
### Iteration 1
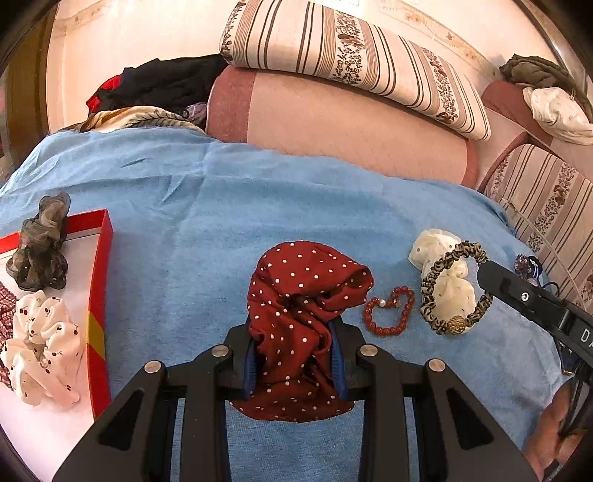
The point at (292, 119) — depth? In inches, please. I'd say 17 inches.
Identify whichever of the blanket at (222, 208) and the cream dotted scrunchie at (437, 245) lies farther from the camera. The blanket is more distant.

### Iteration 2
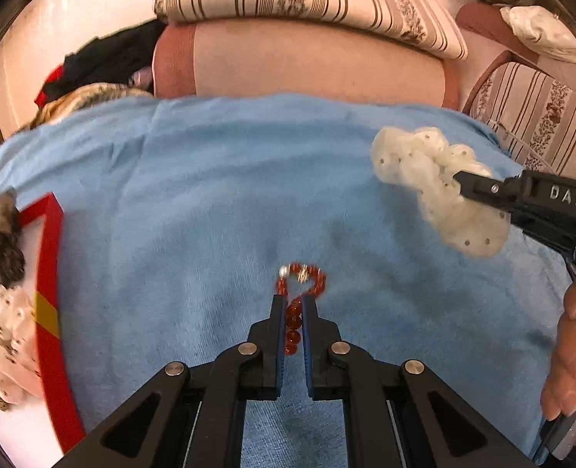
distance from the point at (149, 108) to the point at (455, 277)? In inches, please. Roughly 20 inches.
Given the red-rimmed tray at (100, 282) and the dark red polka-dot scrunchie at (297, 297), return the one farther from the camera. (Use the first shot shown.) The red-rimmed tray is farther.

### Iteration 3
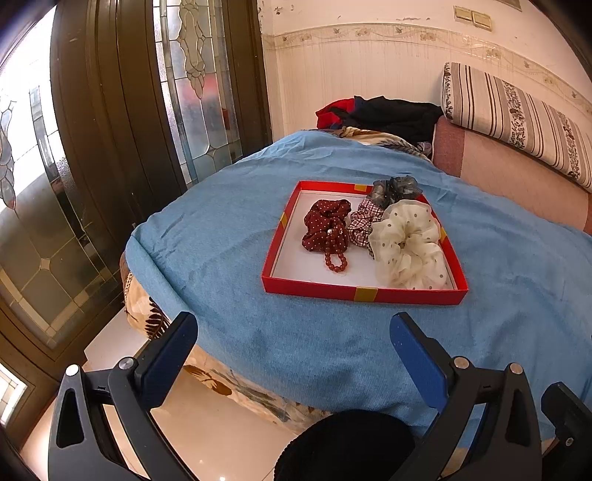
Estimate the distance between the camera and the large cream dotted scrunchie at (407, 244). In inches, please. About 11 inches.
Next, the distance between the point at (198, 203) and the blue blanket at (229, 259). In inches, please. Around 9 inches, point to point.
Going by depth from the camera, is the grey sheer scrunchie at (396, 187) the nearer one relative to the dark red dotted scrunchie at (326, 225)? no
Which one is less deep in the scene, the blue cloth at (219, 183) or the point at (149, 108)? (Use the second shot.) The blue cloth at (219, 183) sits closer.
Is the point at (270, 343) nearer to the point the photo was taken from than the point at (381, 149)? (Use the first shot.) yes
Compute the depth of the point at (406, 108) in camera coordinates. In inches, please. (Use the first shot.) 17 inches, roughly.
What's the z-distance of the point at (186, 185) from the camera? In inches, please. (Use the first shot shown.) The point at (186, 185) sits about 10 inches away.
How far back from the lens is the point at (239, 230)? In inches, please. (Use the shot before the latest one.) Close to 7 inches.
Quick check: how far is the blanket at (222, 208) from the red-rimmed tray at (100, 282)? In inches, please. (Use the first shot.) roughly 6 inches
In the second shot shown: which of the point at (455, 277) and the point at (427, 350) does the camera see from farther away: The point at (455, 277), it's more distant.
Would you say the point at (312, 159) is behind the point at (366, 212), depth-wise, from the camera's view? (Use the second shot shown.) yes
